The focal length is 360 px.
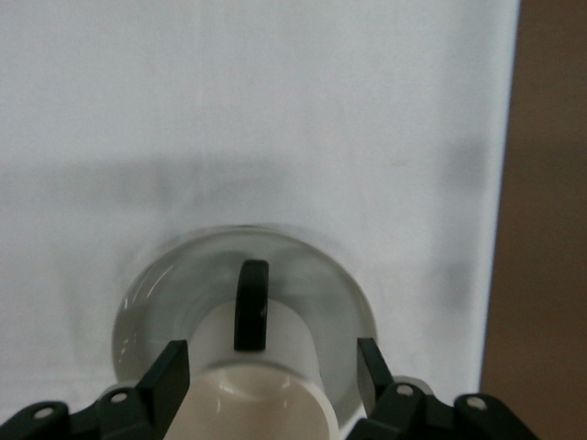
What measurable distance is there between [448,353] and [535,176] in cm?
14.0

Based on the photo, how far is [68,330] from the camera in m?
0.250

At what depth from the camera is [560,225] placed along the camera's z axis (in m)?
0.244

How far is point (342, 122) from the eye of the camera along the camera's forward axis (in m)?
0.226

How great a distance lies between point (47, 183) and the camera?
229 mm

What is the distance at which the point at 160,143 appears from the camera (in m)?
0.226

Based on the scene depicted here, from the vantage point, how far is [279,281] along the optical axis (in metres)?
0.243

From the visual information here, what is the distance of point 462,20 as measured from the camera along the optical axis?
0.215 meters

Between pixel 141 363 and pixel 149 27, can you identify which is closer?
pixel 149 27

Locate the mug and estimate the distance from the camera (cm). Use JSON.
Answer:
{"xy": [267, 390], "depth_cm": 20.7}

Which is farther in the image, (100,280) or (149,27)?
(100,280)

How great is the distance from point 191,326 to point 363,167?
0.162 meters

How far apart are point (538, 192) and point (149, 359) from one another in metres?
0.295

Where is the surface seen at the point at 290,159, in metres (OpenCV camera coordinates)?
(-0.004, -0.040, 0.230)

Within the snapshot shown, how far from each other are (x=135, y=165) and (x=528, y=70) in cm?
25.8

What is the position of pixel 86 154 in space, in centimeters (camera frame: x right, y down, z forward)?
(-13.4, -4.3, 22.6)

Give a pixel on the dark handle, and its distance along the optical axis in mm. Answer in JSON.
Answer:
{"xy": [251, 302], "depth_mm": 186}

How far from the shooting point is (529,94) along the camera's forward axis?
22.5 centimetres
